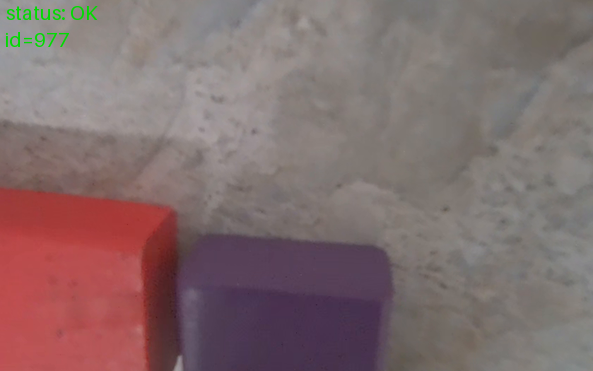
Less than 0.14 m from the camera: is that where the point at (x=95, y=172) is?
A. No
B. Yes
B

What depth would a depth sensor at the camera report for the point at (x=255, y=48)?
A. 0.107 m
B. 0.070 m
B

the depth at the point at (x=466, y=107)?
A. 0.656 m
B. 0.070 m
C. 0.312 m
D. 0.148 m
B

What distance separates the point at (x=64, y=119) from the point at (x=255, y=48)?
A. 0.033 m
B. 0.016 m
A

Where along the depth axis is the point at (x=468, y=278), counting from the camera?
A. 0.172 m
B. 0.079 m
B

